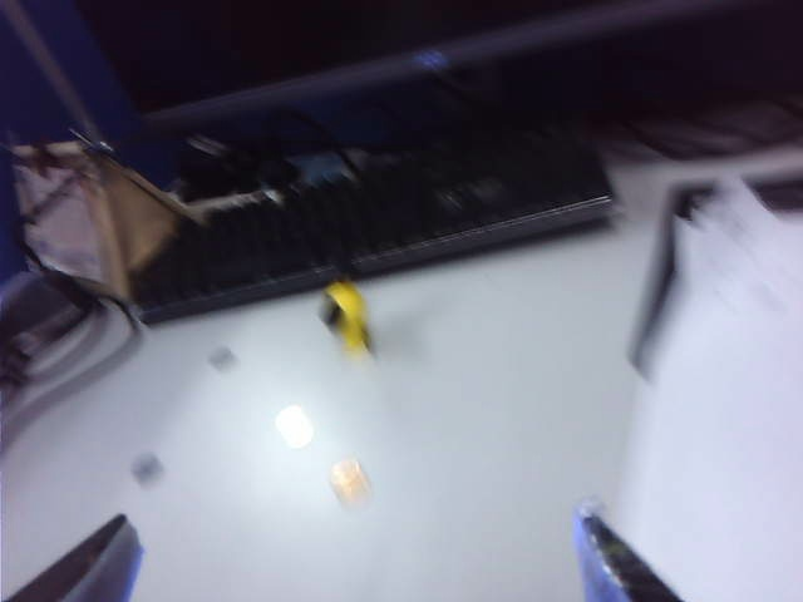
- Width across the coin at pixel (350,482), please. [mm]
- 21 mm.
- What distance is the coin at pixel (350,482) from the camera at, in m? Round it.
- 0.33 m.
